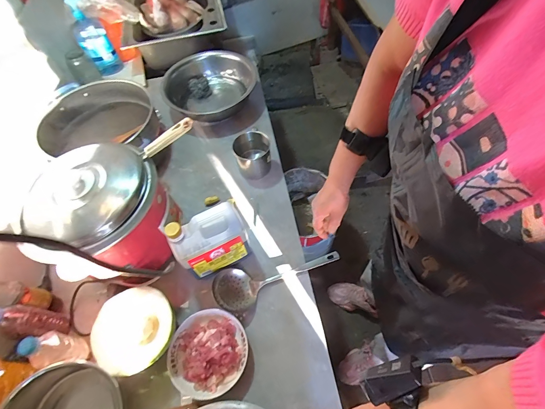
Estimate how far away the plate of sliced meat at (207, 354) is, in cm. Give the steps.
Endpoints: (207, 308), (207, 400)
Real size ≈ 20.1 cm
Size in pixels = 400 - 308 = 92 px
Focal length ≈ 290 px
Distance = focal length * real size / size in pixels = 290 * 20.1 / 92 = 63.4 cm
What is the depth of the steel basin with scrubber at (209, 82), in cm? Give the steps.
Endpoints: (161, 82), (258, 81)
Real size ≈ 35.9 cm
Size in pixels = sqrt((258 - 161)^2 + (82 - 81)^2) = 97 px
Distance = focal length * real size / size in pixels = 290 * 35.9 / 97 = 107.3 cm
